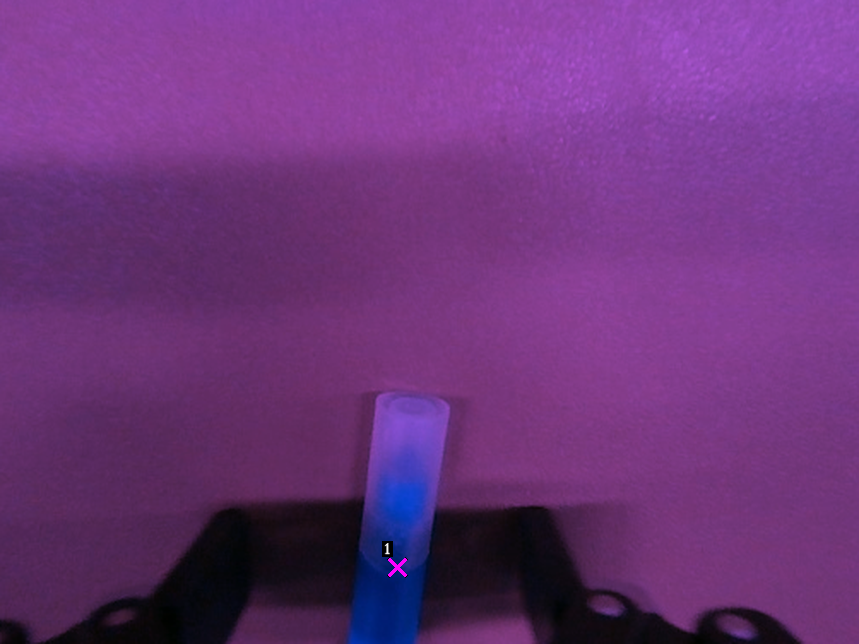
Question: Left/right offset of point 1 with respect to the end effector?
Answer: right by 0.5 centimetres

